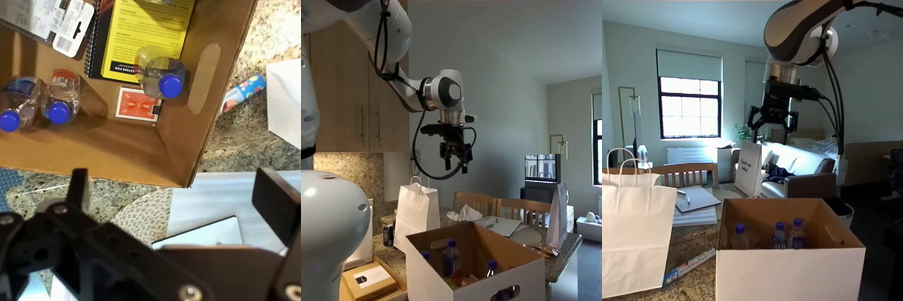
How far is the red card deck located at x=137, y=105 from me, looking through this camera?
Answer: 65.0 cm
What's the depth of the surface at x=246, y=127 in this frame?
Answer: 74.9 cm
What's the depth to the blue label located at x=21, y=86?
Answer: 51.2 cm
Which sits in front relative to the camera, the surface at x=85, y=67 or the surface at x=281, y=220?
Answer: the surface at x=281, y=220
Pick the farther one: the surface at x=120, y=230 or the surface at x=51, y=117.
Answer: the surface at x=51, y=117
